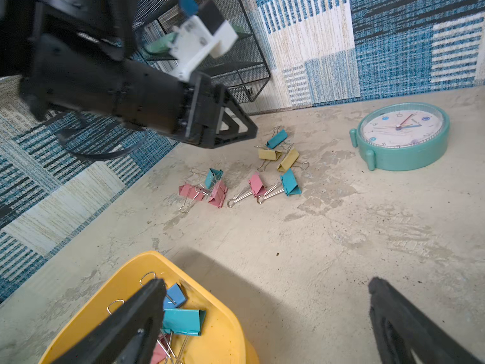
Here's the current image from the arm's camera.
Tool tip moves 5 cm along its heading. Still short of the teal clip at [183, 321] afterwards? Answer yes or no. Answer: yes
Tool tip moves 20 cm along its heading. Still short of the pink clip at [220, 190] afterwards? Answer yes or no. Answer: yes
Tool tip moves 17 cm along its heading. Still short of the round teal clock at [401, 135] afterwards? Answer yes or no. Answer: yes
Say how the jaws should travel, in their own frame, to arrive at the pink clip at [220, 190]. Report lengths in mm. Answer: left: 98 mm, down: 142 mm and forward: 313 mm
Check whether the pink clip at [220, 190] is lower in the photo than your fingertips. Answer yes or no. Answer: no
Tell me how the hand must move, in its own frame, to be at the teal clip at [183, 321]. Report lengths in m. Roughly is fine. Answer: left: 0.10 m, down: 0.18 m and forward: 0.10 m
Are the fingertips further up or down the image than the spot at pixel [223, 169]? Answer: down
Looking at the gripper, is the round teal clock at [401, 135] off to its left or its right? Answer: right
